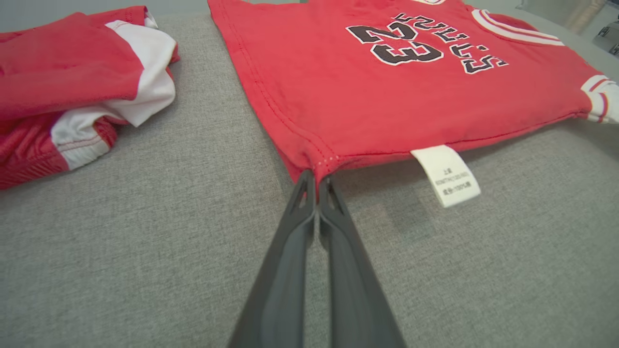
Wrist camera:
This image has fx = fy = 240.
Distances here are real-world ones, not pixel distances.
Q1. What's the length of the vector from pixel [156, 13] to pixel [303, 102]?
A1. The vector from pixel [156, 13] to pixel [303, 102] has a length of 10 inches.

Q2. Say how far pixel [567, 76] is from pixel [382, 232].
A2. In the real scene, pixel [567, 76] and pixel [382, 232] are separated by 12 inches, point to point.

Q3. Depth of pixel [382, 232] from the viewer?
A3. Along the camera's viewing axis, pixel [382, 232] is 5 inches out.

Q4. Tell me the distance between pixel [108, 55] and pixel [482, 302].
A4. Going straight from pixel [108, 55] to pixel [482, 302] covers 11 inches.

